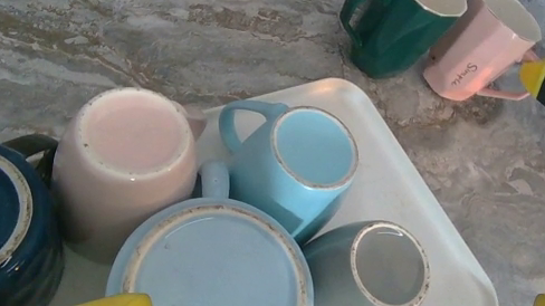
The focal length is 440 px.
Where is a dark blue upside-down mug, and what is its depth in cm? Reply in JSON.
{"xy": [1, 221], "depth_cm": 19.0}
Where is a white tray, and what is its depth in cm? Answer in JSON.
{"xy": [453, 266], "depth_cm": 39.4}
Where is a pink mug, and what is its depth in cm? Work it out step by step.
Pixel: (481, 42)
Edges: (457, 101), (526, 9)
Span in pixels = √((526 - 457)² + (101 - 9)²) = 115 px
Physical span ≈ 12.0 cm
Depth = focal length × physical span / span in pixels = 440 × 12.0 / 115 = 45.9 cm
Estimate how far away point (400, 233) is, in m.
0.260
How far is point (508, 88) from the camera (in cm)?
58.3
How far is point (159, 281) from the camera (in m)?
0.207
